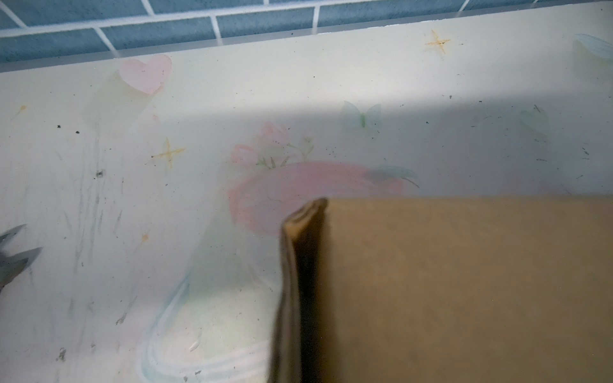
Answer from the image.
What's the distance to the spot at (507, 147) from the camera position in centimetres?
23 cm
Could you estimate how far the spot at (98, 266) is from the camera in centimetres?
18 cm
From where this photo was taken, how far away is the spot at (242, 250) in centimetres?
19 cm
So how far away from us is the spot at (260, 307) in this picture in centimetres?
17 cm
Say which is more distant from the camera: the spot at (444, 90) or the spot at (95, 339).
the spot at (444, 90)
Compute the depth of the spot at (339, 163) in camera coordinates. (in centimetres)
21 cm
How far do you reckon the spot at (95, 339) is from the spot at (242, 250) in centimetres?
12 cm
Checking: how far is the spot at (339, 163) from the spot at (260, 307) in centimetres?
14 cm
